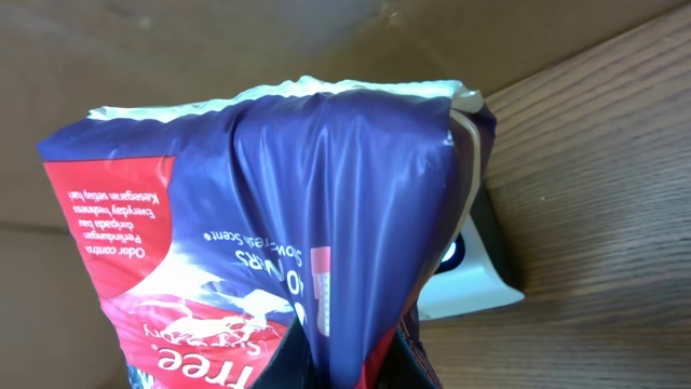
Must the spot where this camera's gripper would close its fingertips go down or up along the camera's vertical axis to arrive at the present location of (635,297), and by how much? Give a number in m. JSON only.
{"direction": "down", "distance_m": 0.024}

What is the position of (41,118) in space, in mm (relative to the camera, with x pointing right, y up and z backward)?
(-236, 59, -272)

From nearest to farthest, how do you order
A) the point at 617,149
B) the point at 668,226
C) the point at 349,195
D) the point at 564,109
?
the point at 349,195 → the point at 668,226 → the point at 617,149 → the point at 564,109

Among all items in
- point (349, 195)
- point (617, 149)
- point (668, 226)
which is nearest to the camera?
point (349, 195)

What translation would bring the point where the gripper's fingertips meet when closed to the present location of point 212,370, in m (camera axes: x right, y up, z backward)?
(-0.038, -0.017, -0.007)

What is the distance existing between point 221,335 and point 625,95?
26.1cm

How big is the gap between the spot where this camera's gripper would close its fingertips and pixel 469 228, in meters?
0.134

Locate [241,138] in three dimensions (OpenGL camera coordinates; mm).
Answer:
(-22, 12, -77)

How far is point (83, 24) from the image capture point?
196 millimetres

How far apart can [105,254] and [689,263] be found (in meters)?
0.262

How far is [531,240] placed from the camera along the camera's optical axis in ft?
0.773

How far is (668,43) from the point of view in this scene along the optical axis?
20.6cm

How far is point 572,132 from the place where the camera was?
23.2cm

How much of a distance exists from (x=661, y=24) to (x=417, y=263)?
0.257m

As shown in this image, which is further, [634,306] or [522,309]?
[522,309]

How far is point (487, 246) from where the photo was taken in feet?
0.692

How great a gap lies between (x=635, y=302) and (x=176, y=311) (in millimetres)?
232

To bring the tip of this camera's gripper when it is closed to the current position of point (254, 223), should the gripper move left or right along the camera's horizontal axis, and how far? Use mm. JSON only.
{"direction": "left", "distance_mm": 20}

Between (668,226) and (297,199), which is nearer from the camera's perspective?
(297,199)

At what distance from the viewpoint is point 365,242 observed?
6.4 cm

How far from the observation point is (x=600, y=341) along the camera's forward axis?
20.0cm

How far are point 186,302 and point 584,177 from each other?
0.238 m

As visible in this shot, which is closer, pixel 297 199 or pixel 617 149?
pixel 297 199

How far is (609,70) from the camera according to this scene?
0.224m

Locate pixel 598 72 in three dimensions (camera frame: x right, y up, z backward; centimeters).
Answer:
(16.9, 7.9, -22.8)

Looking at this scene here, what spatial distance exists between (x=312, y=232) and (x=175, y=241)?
0.148 ft

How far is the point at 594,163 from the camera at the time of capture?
21.9 centimetres
